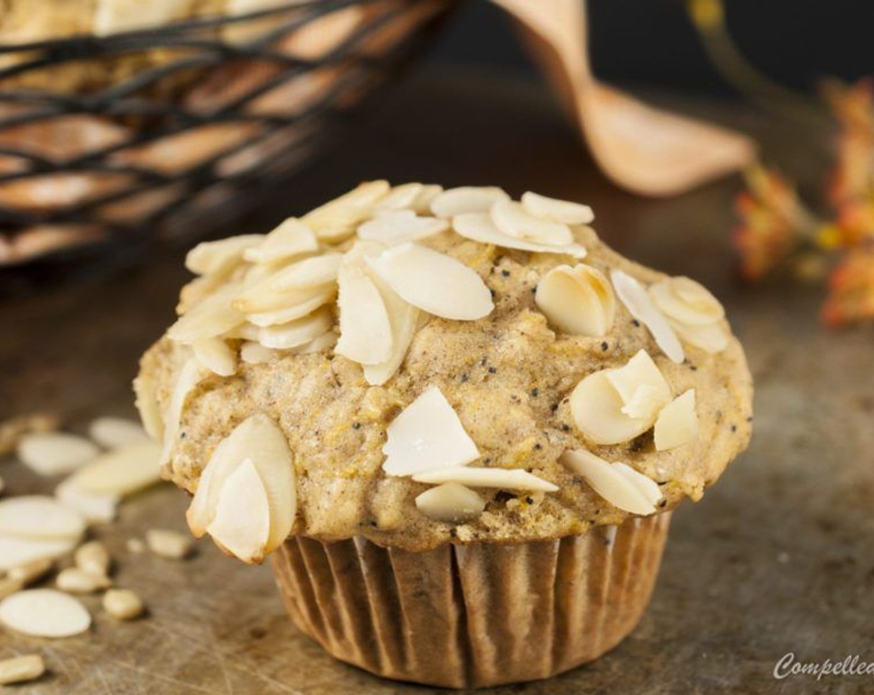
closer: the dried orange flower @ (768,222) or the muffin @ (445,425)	the muffin
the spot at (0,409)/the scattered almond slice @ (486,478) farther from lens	the spot at (0,409)
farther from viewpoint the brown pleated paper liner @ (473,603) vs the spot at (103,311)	the spot at (103,311)
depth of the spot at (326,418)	26.2 centimeters
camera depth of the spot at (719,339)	28.0 centimeters
